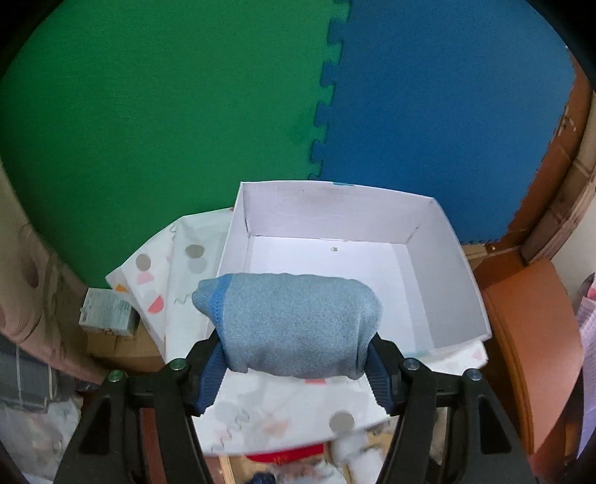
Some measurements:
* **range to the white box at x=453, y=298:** 25 centimetres
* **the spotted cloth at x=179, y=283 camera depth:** 31 centimetres
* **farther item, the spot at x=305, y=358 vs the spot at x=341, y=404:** The spot at x=341, y=404
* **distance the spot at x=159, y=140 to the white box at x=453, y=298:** 52 centimetres
